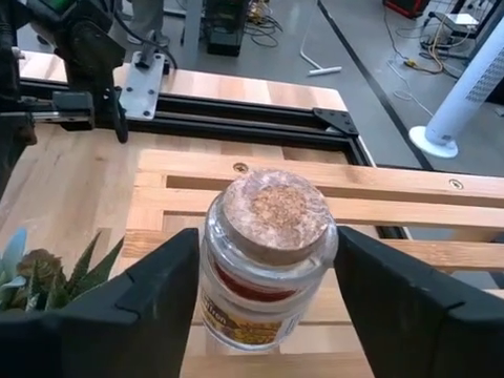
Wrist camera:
> Pulling a string tight with the small potted succulent at (21, 282) as the anchor and the tiny cork-topped jar at (267, 266) as the far end, which way does it stretch in the image, left or right?
Options: left | right
right
> A point further along the ray from the small potted succulent at (21, 282) past the tiny cork-topped jar at (267, 266) lies on which side of the tiny cork-topped jar at (267, 266), left or right?
Options: left | right
right
> Someone ordered these by distance from the lens, farthest first: the tiny cork-topped jar at (267, 266), then the small potted succulent at (21, 282). Is that correct or wrong?
Options: wrong | correct
wrong
